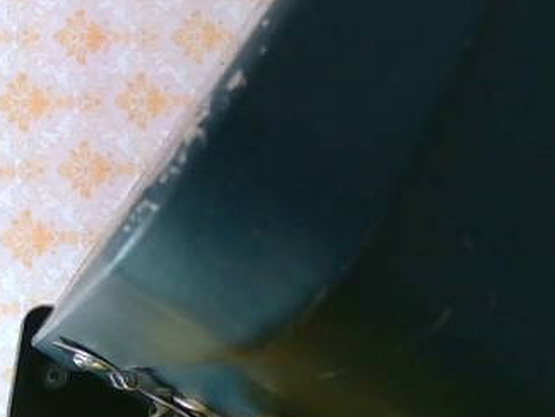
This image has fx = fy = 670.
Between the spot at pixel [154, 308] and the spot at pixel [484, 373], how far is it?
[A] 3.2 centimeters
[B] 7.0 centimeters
A
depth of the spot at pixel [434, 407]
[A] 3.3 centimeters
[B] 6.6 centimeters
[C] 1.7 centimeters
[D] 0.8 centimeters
B
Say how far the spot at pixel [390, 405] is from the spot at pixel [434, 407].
0.5 centimeters
